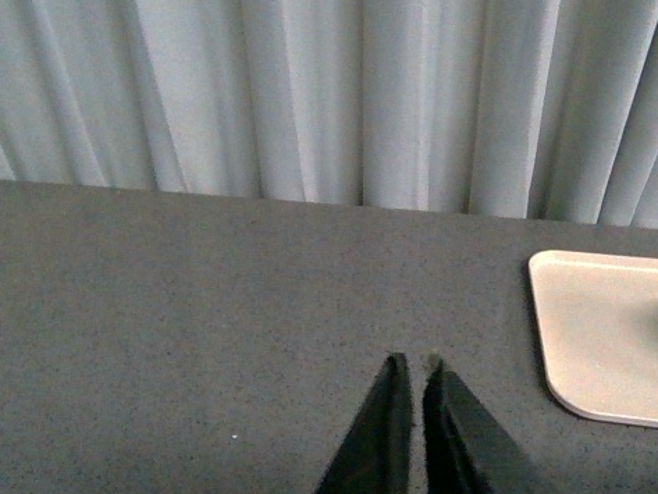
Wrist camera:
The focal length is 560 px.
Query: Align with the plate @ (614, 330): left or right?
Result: My answer: right.
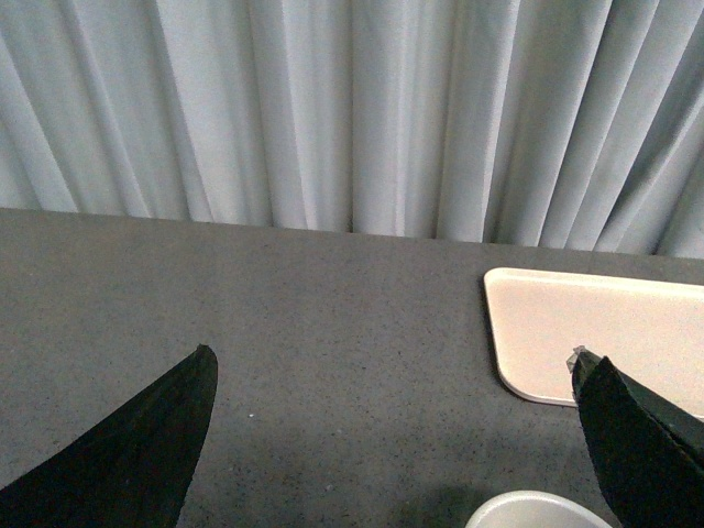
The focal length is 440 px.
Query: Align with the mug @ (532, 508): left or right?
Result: My answer: right.
